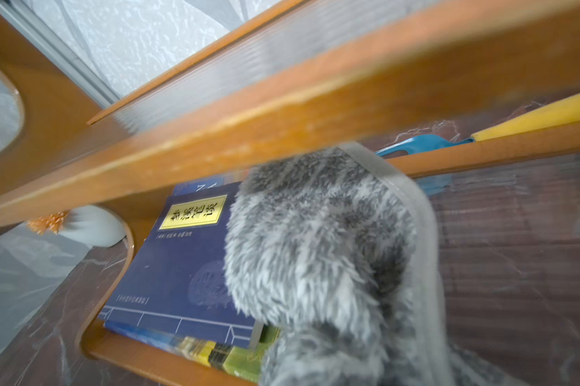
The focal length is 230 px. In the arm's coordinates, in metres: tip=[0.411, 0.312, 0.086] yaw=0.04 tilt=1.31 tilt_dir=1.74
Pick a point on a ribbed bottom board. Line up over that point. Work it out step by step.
Ribbed bottom board: pixel (534, 258)
Spot straight below the gripper: (374, 369)
Error right in the image ≈ 0.106 m
Error up in the image ≈ 0.044 m
Image right, in the arm's axes = (cos(yaw), sin(yaw)) = (cos(0.04), sin(0.04)) = (0.999, 0.040)
Image up, in the arm's axes = (-sin(yaw), cos(yaw)) = (-0.040, 0.999)
Move = error right × image right + error up × image up = 0.106 × (0.999, 0.040) + 0.044 × (-0.040, 0.999) = (0.104, 0.048) m
Goal = tip + move = (0.411, 0.312) + (0.104, 0.048) = (0.515, 0.360) m
Length of the move = √(0.104² + 0.048²) = 0.115 m
Lined up before the move (within 0.02 m)? 0.115 ≥ 0.02, so no
